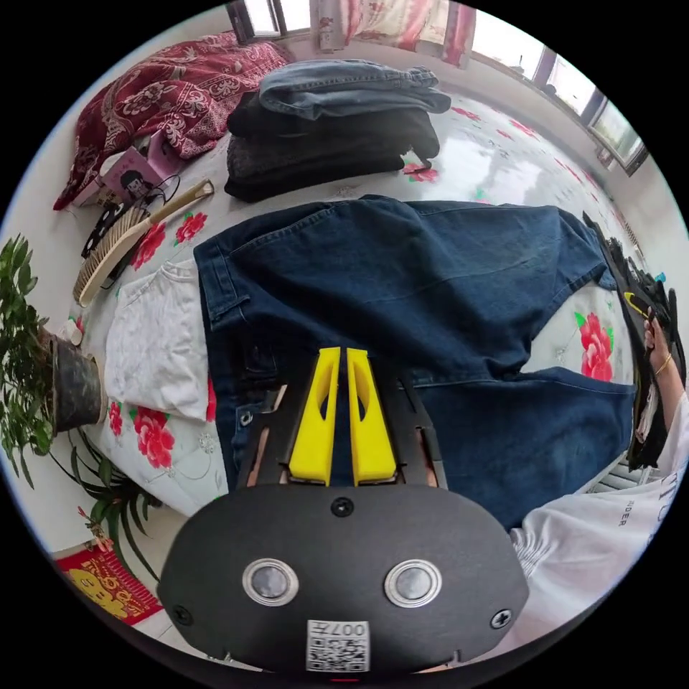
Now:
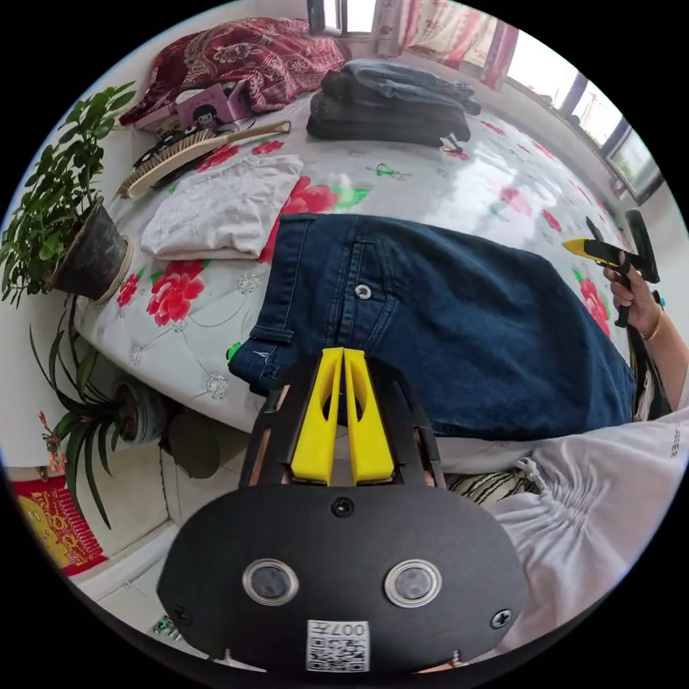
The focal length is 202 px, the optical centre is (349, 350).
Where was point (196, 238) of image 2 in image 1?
[147, 400]
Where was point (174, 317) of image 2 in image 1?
[162, 463]
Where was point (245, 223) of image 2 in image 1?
[181, 383]
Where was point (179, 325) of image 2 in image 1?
[170, 472]
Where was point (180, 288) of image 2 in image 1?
[156, 435]
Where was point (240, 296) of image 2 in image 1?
[205, 455]
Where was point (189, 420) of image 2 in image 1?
hidden
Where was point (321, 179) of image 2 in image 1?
hidden
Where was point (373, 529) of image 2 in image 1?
on the gripper
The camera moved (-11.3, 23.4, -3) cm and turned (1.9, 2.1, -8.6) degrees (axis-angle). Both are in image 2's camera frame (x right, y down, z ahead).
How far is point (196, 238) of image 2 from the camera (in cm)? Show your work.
In image 1: (147, 400)
Lens distortion: too large to triangulate
Depth ≈ 25.8 cm
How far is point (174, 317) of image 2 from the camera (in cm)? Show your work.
In image 1: (162, 463)
Lens distortion: too large to triangulate
Depth ≈ 27.2 cm
